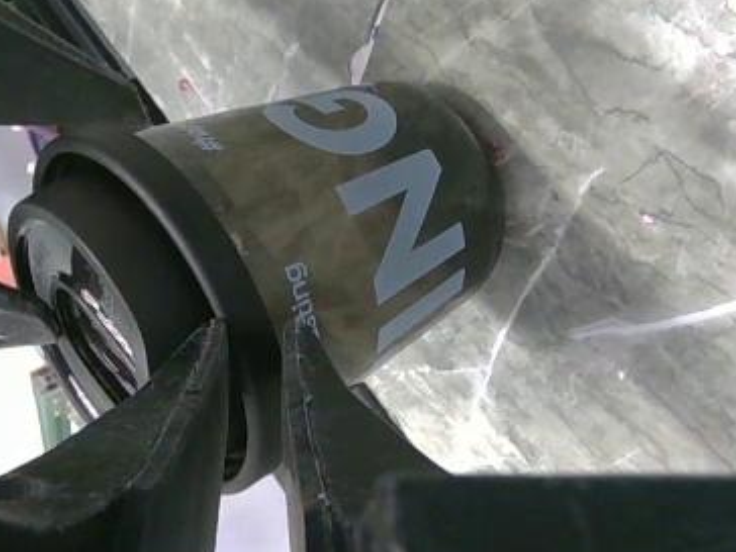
What depth would a depth sensor at the camera report for point [670, 21], in cm? No need to be exact.
Answer:
16cm
Let me know how far beyond point [185, 524] point [7, 13] sits along the viewing direction. (Unit: cm) No need to be exact.
Answer:
11cm
From the camera, how far is point [280, 152], in cm? No need to be exact.
Answer:
17cm
distance from point [662, 5] to point [520, 178], in cm? No need to be exact.
Answer:
6cm
Which of the two, point [662, 5] or point [520, 178], is further from the camera?
Answer:
point [520, 178]
